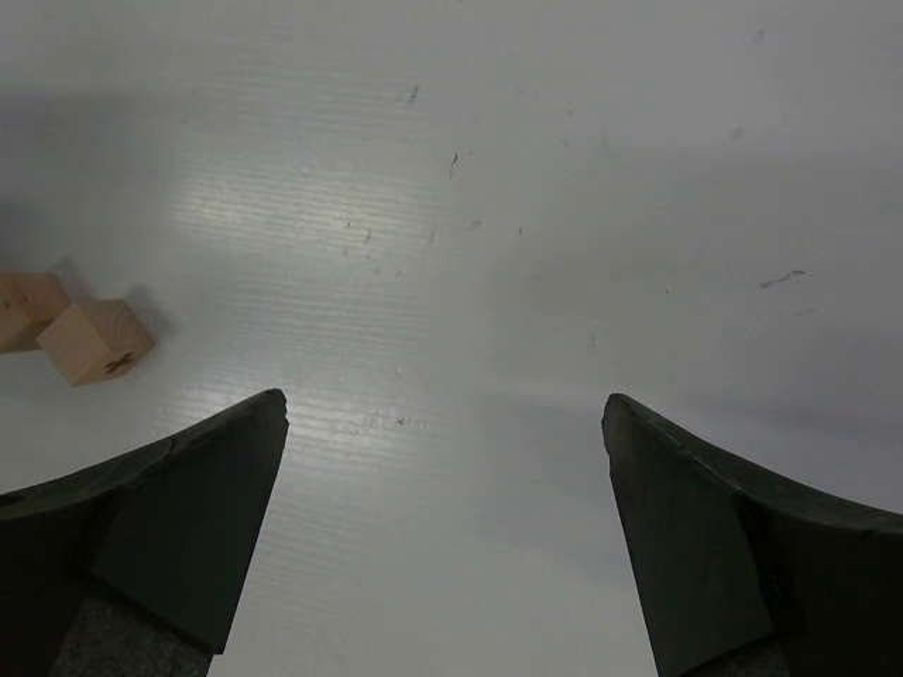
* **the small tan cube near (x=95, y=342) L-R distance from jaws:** Left by 16.5 centimetres
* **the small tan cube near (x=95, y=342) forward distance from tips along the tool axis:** 7.7 centimetres
